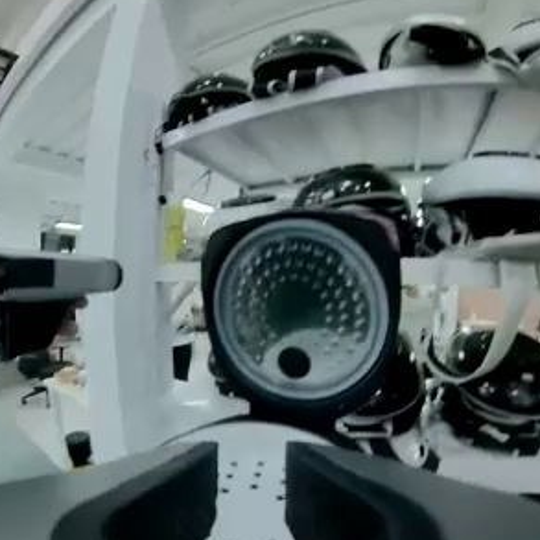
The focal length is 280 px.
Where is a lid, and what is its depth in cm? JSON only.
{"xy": [299, 312], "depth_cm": 35.2}
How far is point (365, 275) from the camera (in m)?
0.300
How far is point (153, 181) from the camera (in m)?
0.818
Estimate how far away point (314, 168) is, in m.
1.050
